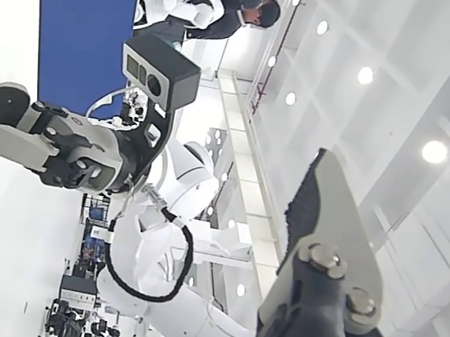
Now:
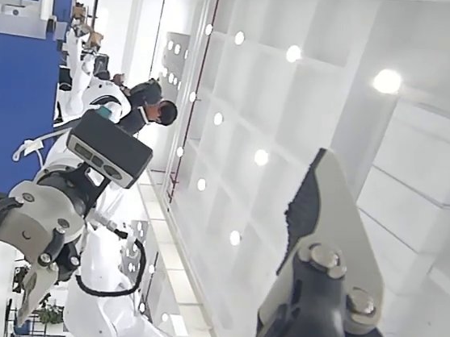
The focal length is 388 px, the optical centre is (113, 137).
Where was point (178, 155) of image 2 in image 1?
[270, 65]
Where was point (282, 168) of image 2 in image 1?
[389, 89]
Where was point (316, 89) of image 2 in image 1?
out of view
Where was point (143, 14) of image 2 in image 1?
out of view
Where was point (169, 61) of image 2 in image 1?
out of view
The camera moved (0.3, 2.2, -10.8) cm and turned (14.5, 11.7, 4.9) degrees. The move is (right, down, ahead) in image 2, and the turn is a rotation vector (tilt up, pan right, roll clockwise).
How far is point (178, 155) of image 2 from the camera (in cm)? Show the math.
Same point in image 1: (270, 65)
Lens distortion: small
Without the rotation = (270, 65) rotated by (-14.5, -11.7, -4.9) degrees = (180, 157)
Parallax in x = 180 - 178 = 2 px, too small to triangulate
Estimated depth ≈ 762.2 cm
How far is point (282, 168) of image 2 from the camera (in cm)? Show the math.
Same point in image 1: (389, 89)
Lens distortion: too large to triangulate
Estimated depth ≈ 521.3 cm
